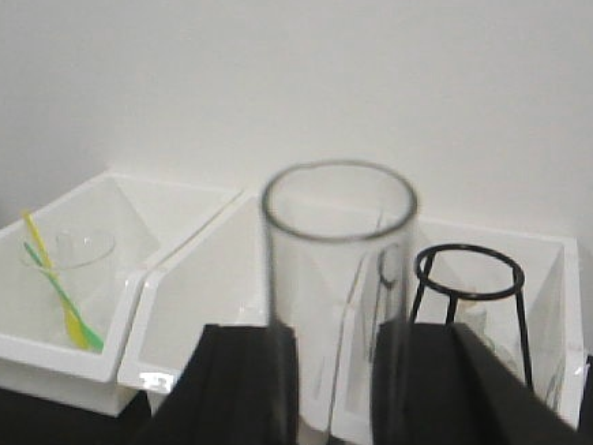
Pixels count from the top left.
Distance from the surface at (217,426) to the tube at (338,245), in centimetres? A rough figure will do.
3 centimetres
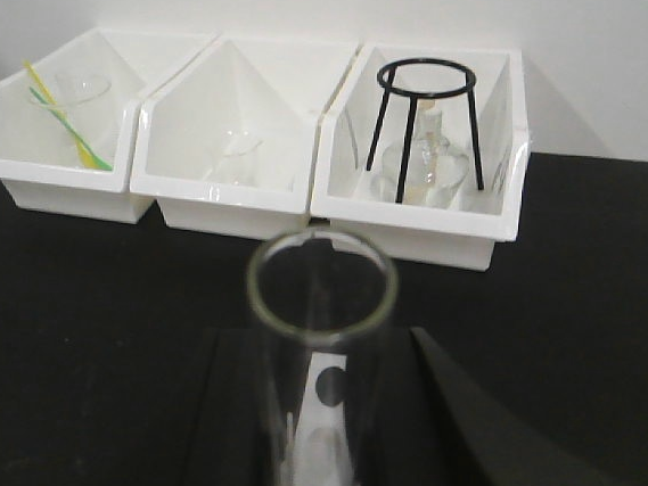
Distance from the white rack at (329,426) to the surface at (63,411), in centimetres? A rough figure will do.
34 centimetres
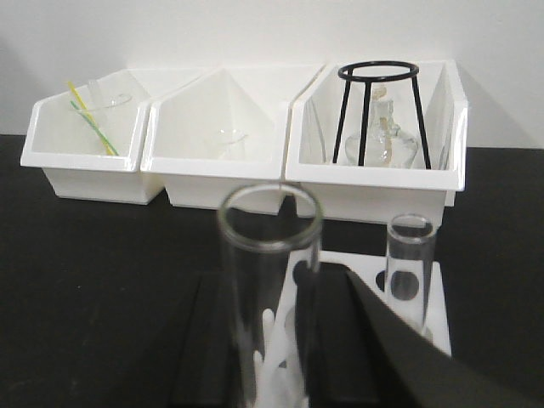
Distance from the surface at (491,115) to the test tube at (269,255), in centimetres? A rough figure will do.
55 centimetres
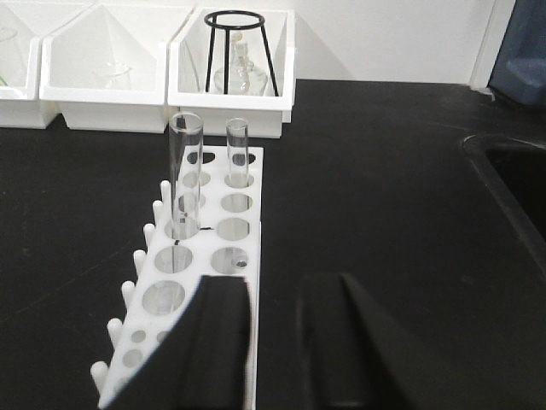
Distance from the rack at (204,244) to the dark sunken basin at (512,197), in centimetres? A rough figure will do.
38 centimetres
